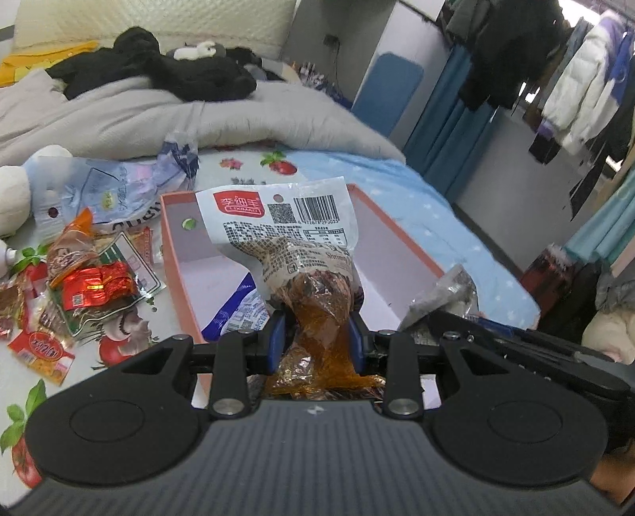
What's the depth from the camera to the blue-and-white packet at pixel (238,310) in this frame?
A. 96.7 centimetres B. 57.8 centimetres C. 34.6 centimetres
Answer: C. 34.6 centimetres
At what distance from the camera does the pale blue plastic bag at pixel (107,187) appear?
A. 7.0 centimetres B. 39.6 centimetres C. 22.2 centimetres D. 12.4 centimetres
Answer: B. 39.6 centimetres
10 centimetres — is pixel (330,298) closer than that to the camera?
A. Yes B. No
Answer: B. No
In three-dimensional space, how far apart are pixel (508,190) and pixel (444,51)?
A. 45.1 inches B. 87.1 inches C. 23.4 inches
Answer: A. 45.1 inches
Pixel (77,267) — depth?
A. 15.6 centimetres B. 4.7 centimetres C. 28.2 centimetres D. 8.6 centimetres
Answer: C. 28.2 centimetres
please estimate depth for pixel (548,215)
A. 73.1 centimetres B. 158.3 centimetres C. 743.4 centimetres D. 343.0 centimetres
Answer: B. 158.3 centimetres
